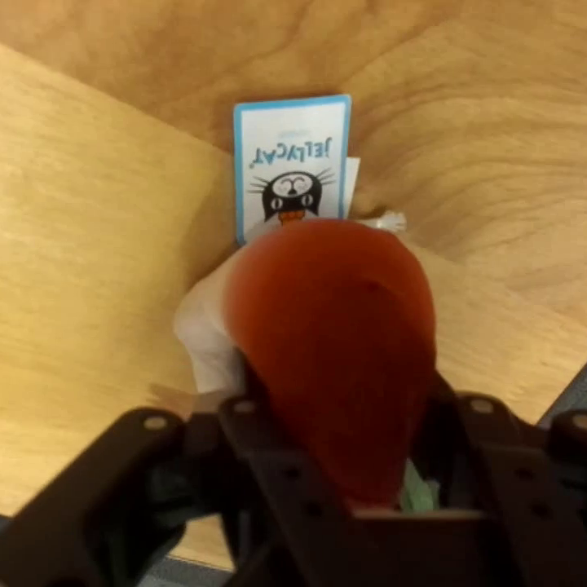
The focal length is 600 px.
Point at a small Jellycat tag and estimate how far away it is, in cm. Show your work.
Pixel: (295, 147)
Opposite edges: (234, 171), (347, 167)
Span in pixels = sqrt((347 - 234)^2 + (171 - 167)^2) = 113 px
Actual span: about 3.2 cm
Distance = focal length * actual span / span in pixels = 600 * 3.2 / 113 = 17.0 cm
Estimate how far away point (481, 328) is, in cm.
20.5
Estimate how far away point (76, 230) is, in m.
0.169
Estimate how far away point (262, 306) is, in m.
0.142
